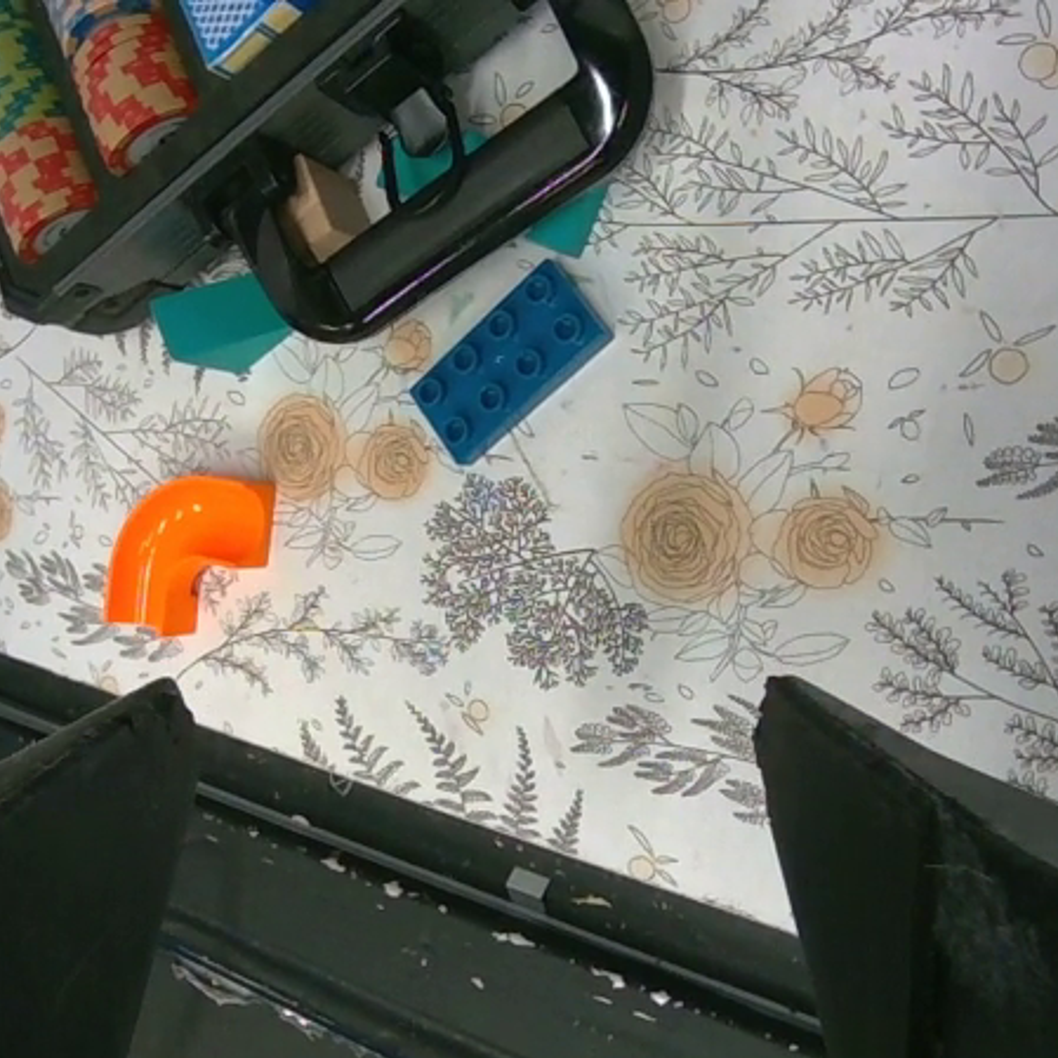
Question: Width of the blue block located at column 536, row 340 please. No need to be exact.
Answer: 3 centimeters.

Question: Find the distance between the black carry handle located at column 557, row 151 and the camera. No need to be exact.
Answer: 28 centimeters.

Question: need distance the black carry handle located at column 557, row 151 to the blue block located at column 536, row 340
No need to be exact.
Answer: 6 centimeters.

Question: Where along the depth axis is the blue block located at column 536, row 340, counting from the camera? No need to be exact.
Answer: 32 centimeters.

